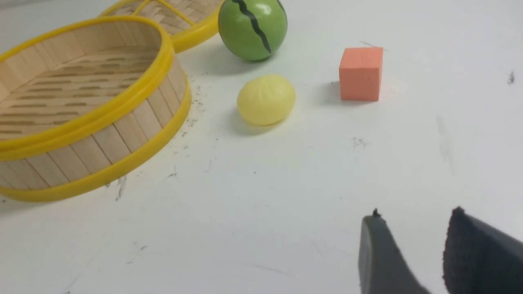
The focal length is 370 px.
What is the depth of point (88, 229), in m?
0.295
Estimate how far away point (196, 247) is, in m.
0.259
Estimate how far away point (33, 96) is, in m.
0.404
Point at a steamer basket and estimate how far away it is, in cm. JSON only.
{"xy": [95, 91], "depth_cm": 38.8}
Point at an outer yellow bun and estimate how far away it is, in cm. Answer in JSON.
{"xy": [266, 101], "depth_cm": 31.0}
